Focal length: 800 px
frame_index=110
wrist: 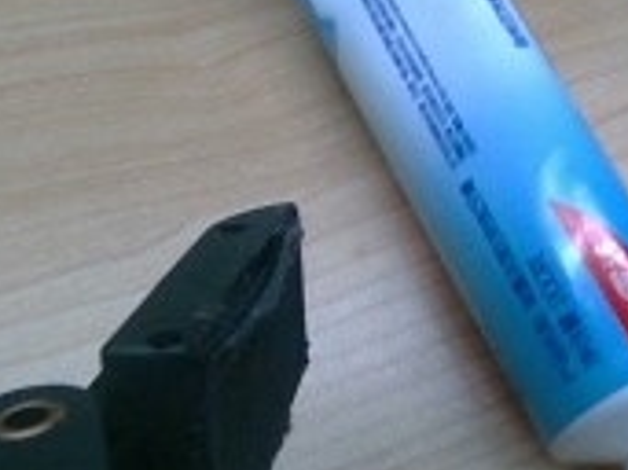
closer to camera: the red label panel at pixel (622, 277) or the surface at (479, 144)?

The red label panel at pixel (622, 277).

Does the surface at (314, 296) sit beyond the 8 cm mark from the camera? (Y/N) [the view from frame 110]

Y.

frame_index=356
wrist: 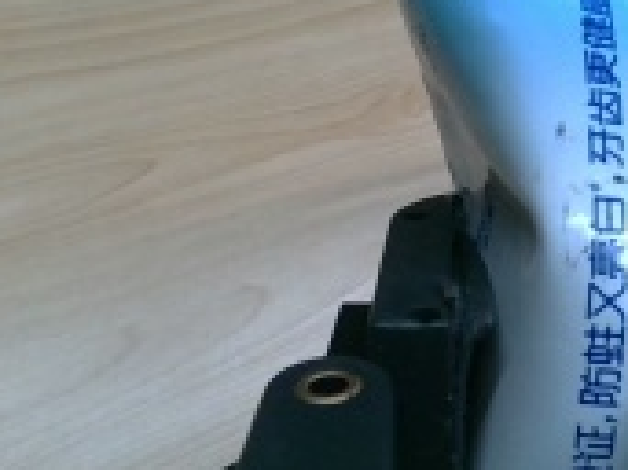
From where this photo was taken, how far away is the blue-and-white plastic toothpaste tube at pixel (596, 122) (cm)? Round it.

Around 7 cm.

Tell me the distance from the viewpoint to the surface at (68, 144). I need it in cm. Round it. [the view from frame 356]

The camera is 30 cm from the surface at (68, 144).

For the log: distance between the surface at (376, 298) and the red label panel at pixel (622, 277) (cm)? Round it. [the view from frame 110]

Roughly 6 cm.

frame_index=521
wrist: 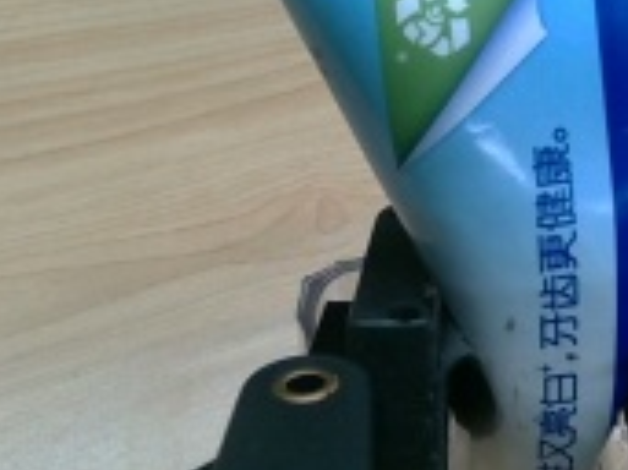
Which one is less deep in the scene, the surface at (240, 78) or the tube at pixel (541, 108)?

The tube at pixel (541, 108) is closest.

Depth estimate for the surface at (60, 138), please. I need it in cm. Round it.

Approximately 28 cm.

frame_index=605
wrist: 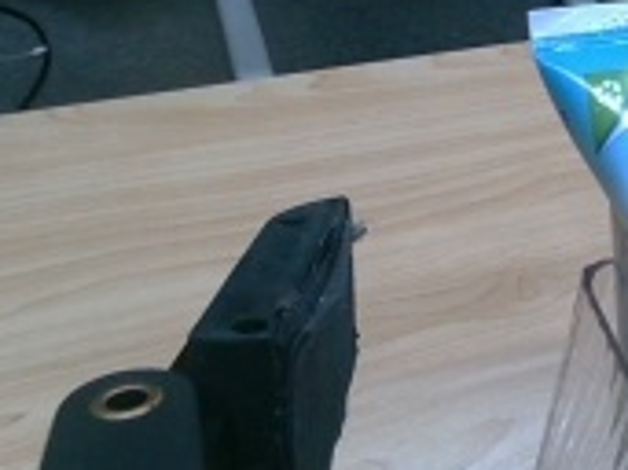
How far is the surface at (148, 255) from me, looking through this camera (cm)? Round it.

Maybe 36 cm.

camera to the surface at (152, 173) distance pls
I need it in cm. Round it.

39 cm, roughly.

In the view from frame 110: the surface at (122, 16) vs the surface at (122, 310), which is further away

Looks like the surface at (122, 16).

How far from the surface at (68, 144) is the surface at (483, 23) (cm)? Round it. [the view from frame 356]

The distance is about 25 cm.

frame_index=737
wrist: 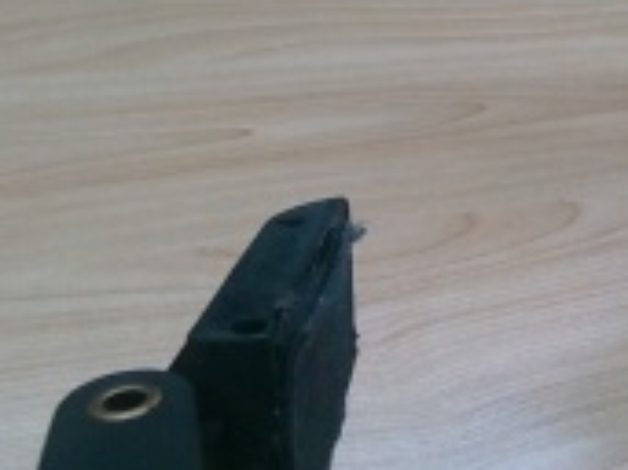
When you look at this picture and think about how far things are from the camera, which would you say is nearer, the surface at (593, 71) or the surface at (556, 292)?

Should be the surface at (556, 292).

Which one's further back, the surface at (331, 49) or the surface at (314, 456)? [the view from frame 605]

The surface at (331, 49) is further.

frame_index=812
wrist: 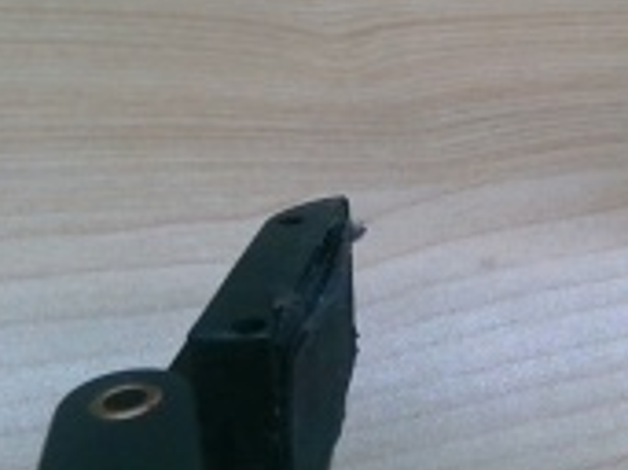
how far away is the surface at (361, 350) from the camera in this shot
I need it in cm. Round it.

Roughly 15 cm from the viewpoint.

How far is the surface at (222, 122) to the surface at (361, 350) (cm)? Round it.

Best guess: 6 cm.

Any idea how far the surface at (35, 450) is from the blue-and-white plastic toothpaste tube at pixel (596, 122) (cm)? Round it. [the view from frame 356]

Straight line: 22 cm.

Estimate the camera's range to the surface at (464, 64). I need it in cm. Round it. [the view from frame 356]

Its depth is about 8 cm.

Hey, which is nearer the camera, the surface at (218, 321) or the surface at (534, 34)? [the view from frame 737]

That's the surface at (218, 321).

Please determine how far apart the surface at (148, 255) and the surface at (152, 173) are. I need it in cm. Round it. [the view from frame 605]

Close to 5 cm.

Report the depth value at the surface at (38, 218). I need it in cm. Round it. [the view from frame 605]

Roughly 37 cm.

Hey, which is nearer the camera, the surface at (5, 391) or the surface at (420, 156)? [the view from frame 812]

Looks like the surface at (5, 391).

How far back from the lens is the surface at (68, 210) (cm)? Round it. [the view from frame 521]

Approximately 27 cm.

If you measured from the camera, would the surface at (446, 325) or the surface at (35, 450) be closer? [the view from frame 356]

The surface at (446, 325), it seems.

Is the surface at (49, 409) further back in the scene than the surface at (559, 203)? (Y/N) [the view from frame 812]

N.

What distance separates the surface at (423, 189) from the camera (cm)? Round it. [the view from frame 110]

The camera is 17 cm from the surface at (423, 189).

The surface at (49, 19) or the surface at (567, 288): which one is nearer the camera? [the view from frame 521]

Should be the surface at (567, 288).

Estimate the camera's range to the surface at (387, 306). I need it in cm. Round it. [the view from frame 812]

The camera is 16 cm from the surface at (387, 306).

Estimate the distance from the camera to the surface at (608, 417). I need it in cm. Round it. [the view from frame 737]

I'd say 24 cm.

